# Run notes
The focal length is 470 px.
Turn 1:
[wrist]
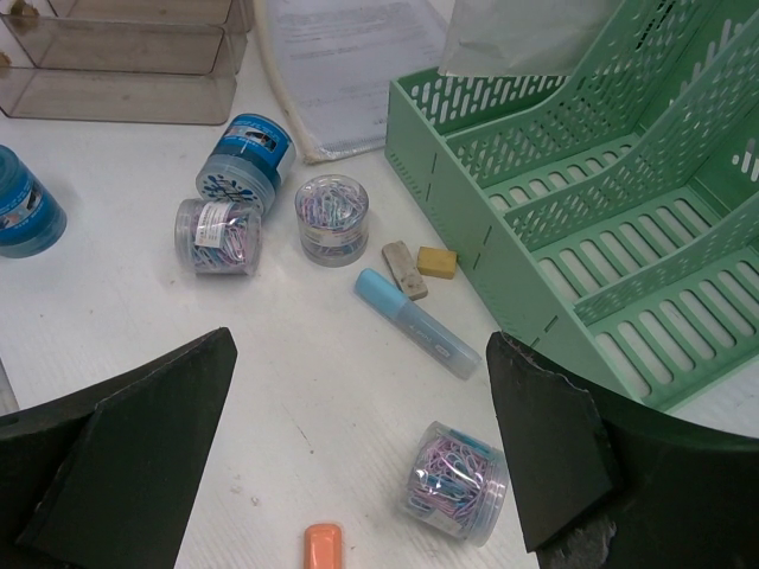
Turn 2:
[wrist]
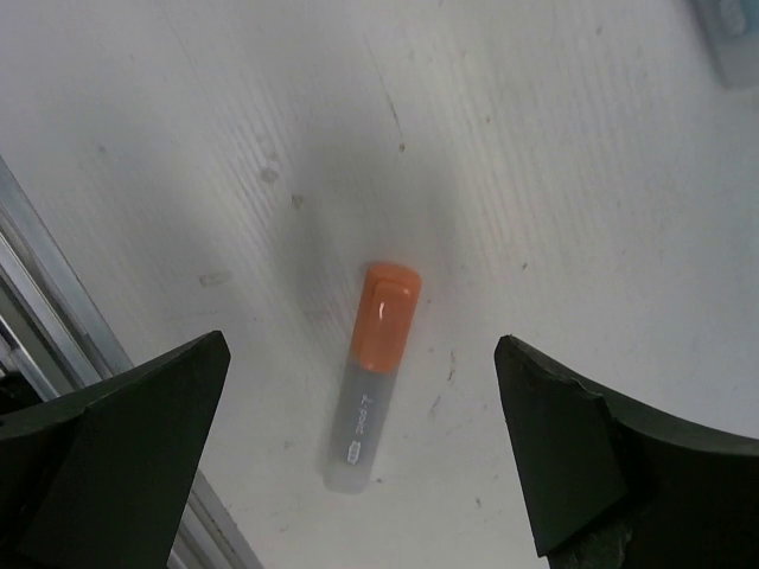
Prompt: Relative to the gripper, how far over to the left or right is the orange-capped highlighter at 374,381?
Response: 4 mm right

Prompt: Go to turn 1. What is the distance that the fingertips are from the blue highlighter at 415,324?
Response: 214 mm

